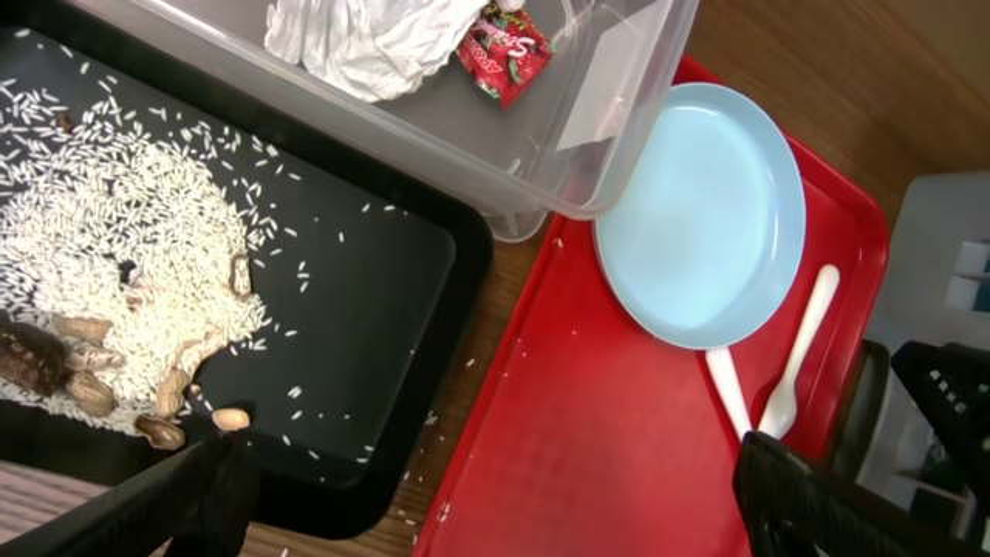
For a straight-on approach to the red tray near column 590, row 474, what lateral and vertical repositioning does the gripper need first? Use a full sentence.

Relative to where the gripper currently aims, the red tray lies 6.5cm right and 20.1cm down.

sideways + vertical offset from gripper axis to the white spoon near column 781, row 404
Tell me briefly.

It's 22.7cm right and 19.0cm down.

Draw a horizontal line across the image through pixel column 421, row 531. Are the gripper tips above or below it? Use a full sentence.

In the image, the gripper tips are above pixel column 421, row 531.

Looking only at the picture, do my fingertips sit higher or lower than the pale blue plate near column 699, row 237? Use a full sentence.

In the picture, the fingertips appear lower than the pale blue plate near column 699, row 237.

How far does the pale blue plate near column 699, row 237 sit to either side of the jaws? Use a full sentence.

Lining my fingers up with the pale blue plate takes a sideways move of 15.0cm right.

